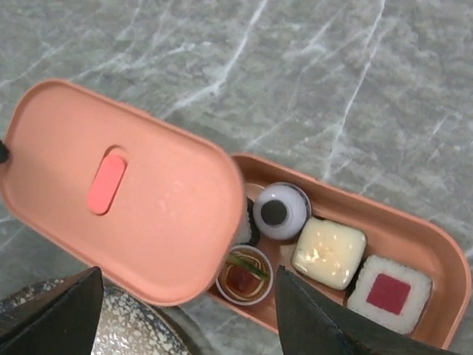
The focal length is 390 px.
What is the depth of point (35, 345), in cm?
9.2
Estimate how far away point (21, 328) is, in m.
0.088
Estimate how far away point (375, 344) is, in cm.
7.5
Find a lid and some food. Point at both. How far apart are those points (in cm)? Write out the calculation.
Lid: at (141, 198), depth ≈ 23.3 cm
Food: at (391, 294), depth ≈ 23.8 cm
Offset across the image ≈ 16.6 cm
Depth offset = 23.8 - 23.3 = 0.5 cm
Distance = √(offset across the image² + depth offset²) = √(16.6² + 0.5²) = 16.6 cm
